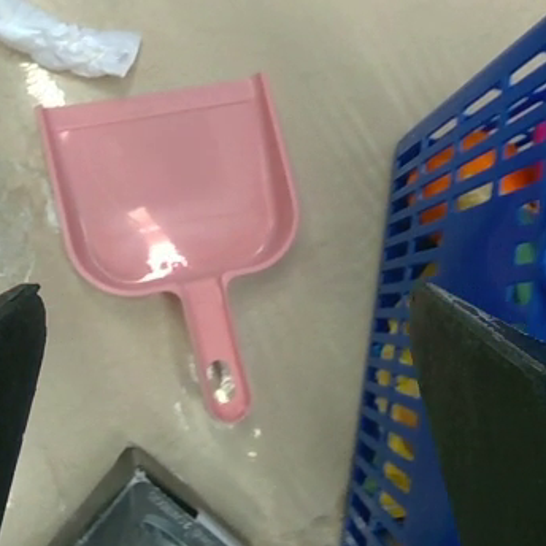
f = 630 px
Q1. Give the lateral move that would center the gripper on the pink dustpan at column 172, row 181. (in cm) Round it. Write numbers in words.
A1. Four centimetres to the left

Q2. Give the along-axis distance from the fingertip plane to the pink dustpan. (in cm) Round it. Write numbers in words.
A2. Nineteen centimetres

